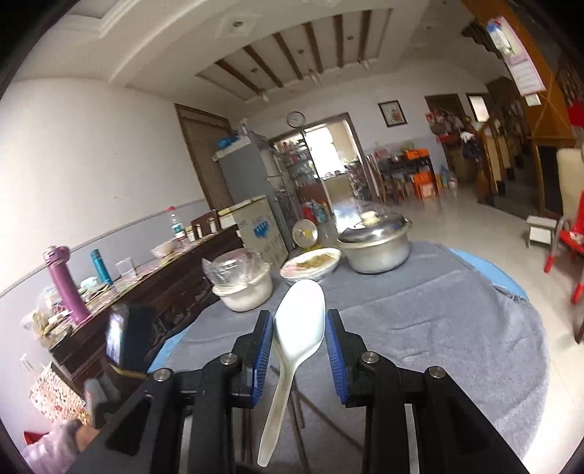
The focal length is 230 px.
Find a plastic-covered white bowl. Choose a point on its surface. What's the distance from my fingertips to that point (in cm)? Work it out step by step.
Where the fingertips would meet: pixel (297, 319), depth ≈ 12.9 cm
Plastic-covered white bowl: pixel (242, 298), depth ≈ 59.7 cm
Forward = object depth - fingertip depth = 59.7 - 12.9 = 46.8 cm
Right of the fingertips ≈ -14.8 cm
Down from the fingertips ≈ 7.7 cm
Straight-line distance = sqrt(forward^2 + right^2 + down^2) = sqrt(46.8^2 + (-14.8)^2 + 7.7^2) = 49.7 cm
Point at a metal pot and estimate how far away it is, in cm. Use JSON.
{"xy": [376, 245], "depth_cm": 51.7}
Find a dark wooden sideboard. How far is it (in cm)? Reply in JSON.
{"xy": [179, 292], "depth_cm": 67.5}
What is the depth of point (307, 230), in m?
2.808
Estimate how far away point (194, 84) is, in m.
2.101
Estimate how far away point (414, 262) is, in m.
0.537
